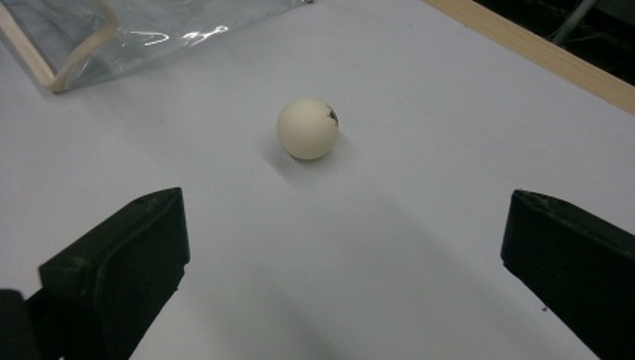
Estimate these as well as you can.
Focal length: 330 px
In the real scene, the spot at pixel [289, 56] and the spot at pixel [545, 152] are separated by 0.217 metres, point to point.
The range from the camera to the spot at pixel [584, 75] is 0.336 metres.
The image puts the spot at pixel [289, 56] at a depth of 0.280 metres.
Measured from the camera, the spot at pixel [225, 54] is 0.274 metres away.
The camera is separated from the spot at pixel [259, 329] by 0.161 metres.
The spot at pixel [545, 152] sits 0.243 metres from the camera.
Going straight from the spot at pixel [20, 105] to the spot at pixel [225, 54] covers 0.148 metres.
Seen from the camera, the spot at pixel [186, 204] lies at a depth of 0.195 metres.
